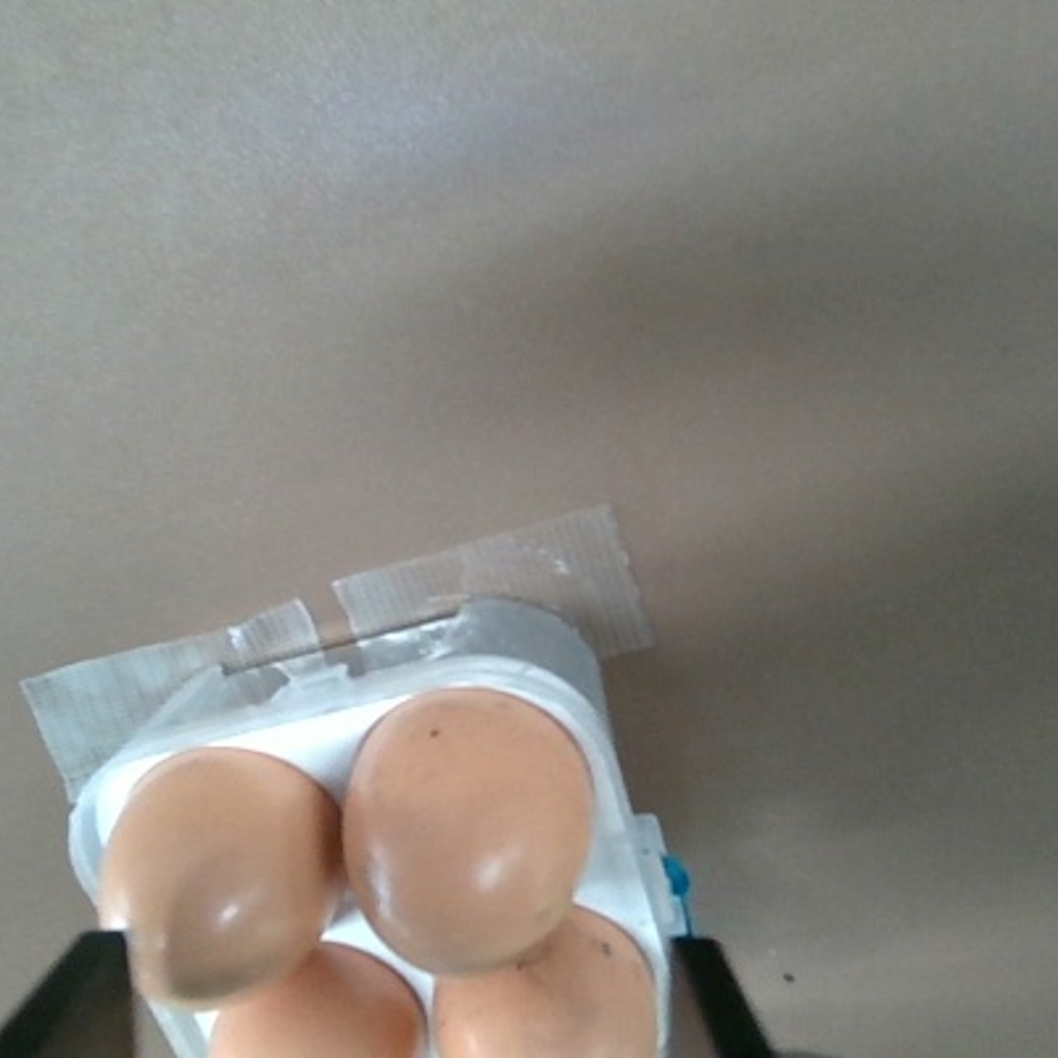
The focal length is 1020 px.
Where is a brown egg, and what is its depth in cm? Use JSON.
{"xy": [220, 871], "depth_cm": 15.8}
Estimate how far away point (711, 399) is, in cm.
18.1
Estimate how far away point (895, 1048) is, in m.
0.228
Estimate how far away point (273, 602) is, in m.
0.202
